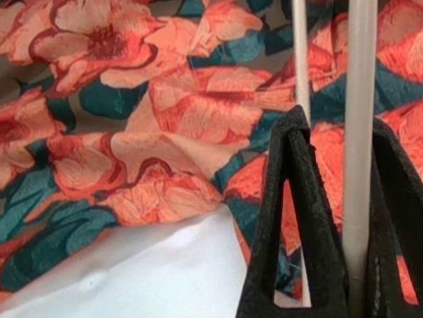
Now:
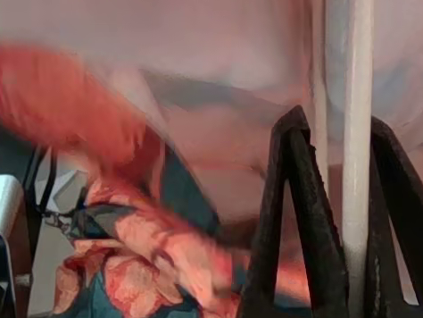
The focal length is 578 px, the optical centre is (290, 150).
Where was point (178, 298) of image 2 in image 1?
[30, 162]
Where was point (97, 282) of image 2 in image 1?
out of view
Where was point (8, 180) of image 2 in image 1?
out of view
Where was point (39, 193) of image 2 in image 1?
out of view
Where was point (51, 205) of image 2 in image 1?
out of view
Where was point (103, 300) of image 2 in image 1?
out of view
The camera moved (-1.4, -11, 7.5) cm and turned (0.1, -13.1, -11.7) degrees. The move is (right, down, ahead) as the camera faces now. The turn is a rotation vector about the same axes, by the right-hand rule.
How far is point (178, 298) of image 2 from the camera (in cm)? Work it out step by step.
Match in image 1: (30, 162)
Lens distortion: small
With the camera's turn undone = (30, 162) rotated by (-0.1, 13.1, 11.7) degrees = (178, 126)
Disparity in y = 126 - 298 = -172 px
Pixels from centre = 126 - 150 = -24 px
Depth = (focal length * move down - pixels from centre * move ahead) / disparity = (578 * (-11) - (-24) * 7.5) / (-172) = (-6358 - (-180)) / (-172) = -6178 / (-172) = 35.9 cm
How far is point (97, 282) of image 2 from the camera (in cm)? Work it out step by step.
Match in image 1: out of view, so can't triangulate
Estimated depth ~ 40.0 cm
